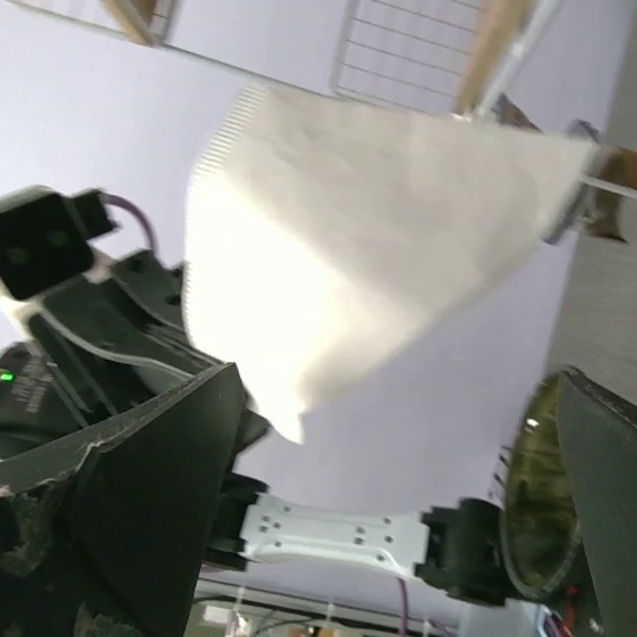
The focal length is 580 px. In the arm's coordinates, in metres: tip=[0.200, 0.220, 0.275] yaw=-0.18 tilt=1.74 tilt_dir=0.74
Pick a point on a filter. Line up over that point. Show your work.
Filter: pixel (372, 266)
Going straight down, the gripper lands: right of the image
Offset right in the image: about 0.027 m (measured in the arm's xy plane; from this camera angle, the point appears left of the landing spot)
Offset up in the image: about 0.008 m
Image right, in the arm's axes = (cos(yaw), sin(yaw)) = (cos(-0.18), sin(-0.18)) = (0.984, -0.179)
Image up, in the arm's axes = (-sin(yaw), cos(yaw)) = (0.179, 0.984)
Move = offset right * image right + offset up * image up = 0.027 * (0.984, -0.179) + 0.008 * (0.179, 0.984) = (0.028, 0.003) m
New position = tip + move = (0.200, 0.220) + (0.028, 0.003) = (0.228, 0.223) m
Length of the move = sqrt(0.028^2 + 0.003^2) = 0.028 m
Already lined up (within 0.02 m)? 0.028 >= 0.02, so no
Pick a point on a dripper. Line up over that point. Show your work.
Dripper: pixel (532, 494)
Going straight down, the gripper lands: right of the image
Offset right in the image: about -0.082 m
Offset up in the image: about 0.134 m
Image right, in the arm's axes = (cos(yaw), sin(yaw)) = (cos(-0.18), sin(-0.18)) = (0.984, -0.179)
Image up, in the arm's axes = (-sin(yaw), cos(yaw)) = (0.179, 0.984)
Move = offset right * image right + offset up * image up = -0.082 * (0.984, -0.179) + 0.134 * (0.179, 0.984) = (-0.057, 0.147) m
New position = tip + move = (0.200, 0.220) + (-0.057, 0.147) = (0.143, 0.367) m
Length of the move = sqrt((-0.057)^2 + 0.147^2) = 0.158 m
Already lined up (within 0.02 m)? 0.158 >= 0.02, so no
